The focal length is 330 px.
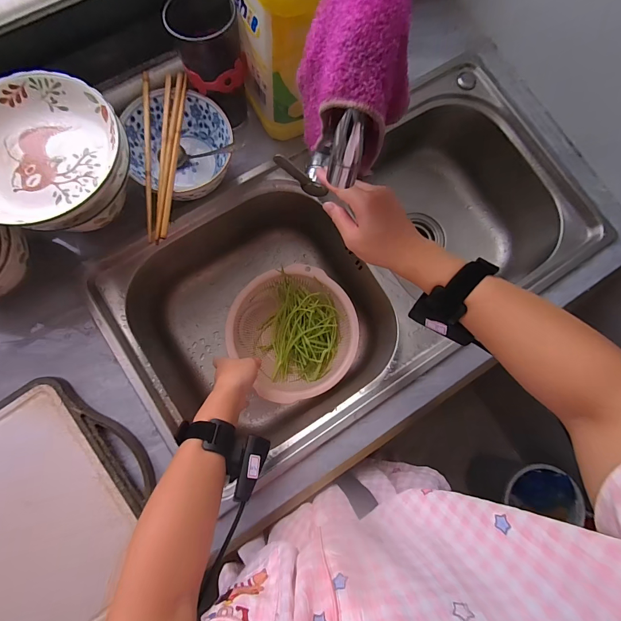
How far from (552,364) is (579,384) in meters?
0.022

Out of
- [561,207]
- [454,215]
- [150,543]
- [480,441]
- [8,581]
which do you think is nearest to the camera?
[150,543]

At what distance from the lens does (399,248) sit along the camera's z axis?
32.9cm

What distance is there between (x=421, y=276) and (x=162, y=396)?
375mm

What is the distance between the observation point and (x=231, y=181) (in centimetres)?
51.3

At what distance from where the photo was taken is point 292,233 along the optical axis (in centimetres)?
65.8

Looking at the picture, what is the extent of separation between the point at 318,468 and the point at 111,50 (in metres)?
0.619

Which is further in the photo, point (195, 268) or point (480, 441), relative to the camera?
point (480, 441)

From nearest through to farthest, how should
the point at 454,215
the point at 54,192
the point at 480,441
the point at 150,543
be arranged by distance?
the point at 150,543 < the point at 54,192 < the point at 454,215 < the point at 480,441

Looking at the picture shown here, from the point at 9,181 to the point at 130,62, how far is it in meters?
0.232

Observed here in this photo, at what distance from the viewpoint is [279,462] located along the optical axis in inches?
17.69

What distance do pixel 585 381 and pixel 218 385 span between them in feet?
1.164

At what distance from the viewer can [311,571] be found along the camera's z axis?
0.234m

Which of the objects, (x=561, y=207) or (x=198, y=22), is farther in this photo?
(x=561, y=207)

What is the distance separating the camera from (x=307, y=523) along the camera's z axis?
15.11 inches

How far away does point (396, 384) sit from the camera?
1.539 ft

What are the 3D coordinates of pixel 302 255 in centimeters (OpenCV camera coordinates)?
(-1.8, -11.0, 66.2)

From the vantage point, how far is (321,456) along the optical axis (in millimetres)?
448

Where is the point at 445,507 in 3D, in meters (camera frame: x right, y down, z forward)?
(0.117, 0.172, 0.284)

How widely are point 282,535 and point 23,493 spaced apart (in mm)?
343

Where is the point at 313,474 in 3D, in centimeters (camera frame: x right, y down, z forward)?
(0.3, 22.6, 44.2)

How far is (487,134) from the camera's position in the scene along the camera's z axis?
61.9 centimetres

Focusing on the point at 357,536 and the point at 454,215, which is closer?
the point at 357,536
